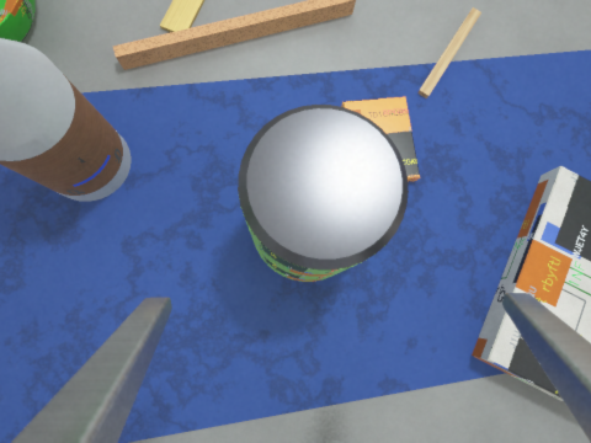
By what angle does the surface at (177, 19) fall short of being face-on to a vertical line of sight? Approx. 0 deg.
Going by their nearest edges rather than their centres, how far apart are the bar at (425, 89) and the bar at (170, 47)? Approx. 0.075 m.
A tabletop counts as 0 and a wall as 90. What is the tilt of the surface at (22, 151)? Approx. 90 deg.
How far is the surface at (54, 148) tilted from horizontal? Approx. 89 deg.
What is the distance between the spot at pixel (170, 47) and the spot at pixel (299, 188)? Approx. 0.182 m.
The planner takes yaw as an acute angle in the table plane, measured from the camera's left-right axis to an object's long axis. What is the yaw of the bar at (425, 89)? Approx. 57 deg.
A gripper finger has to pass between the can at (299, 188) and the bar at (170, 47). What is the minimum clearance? Approx. 0.110 m.
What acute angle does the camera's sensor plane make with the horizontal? Approx. 11 deg.
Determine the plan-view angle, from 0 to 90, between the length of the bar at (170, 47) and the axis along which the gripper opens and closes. Approx. 18 deg.
